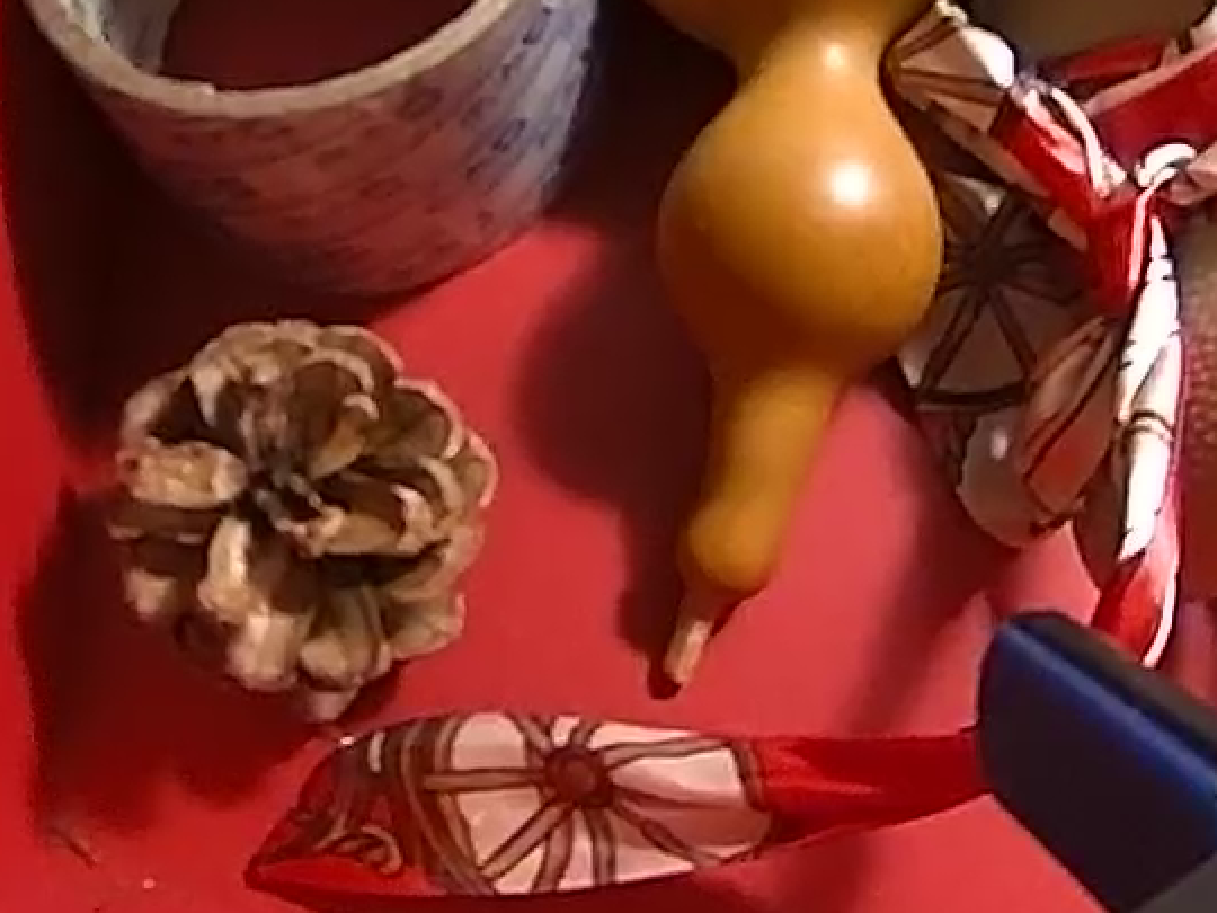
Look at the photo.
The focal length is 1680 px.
<question>To shift the view from the brown gourd toward the pine cone, should the camera pan right or left?</question>
<answer>left</answer>
<question>If the image were mistakenly rotated a full 360 degrees, which side of centre would the brown gourd land on, right or left?</question>
<answer>right</answer>
<question>If you stood in front of the camera looking at it, would the pine cone be on your left?</question>
<answer>no</answer>
<question>Turn the image upside down: which of the pine cone or the brown gourd would now appear lower?</question>
<answer>the brown gourd</answer>
